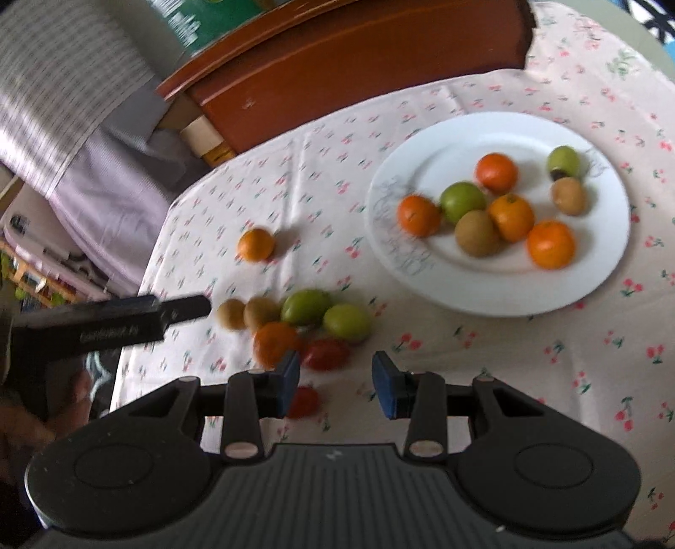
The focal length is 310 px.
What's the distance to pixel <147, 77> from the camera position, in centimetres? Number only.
50
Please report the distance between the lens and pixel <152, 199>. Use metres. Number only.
0.54
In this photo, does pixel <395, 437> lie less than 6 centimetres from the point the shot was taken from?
No
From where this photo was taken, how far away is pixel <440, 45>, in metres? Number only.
0.27
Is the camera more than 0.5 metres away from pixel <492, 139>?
No
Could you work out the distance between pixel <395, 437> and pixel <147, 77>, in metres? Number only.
0.79
